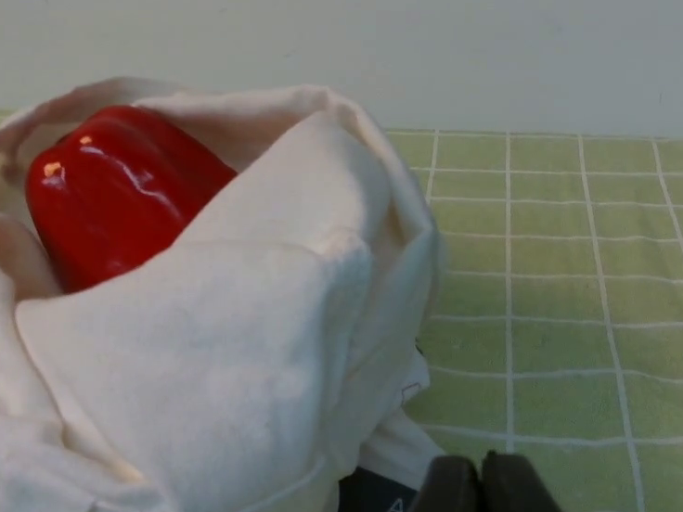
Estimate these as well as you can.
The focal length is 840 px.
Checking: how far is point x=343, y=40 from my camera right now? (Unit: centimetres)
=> Estimated at 56.2 centimetres.
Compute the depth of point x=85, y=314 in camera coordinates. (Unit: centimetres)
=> Roughly 22.8 centimetres.
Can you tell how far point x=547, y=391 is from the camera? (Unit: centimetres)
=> Somewhere near 35.6 centimetres.
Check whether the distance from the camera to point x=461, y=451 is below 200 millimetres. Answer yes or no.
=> No
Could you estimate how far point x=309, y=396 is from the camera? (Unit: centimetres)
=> Roughly 20.4 centimetres from the viewpoint.
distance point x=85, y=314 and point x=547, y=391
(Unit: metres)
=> It's about 0.206 metres.
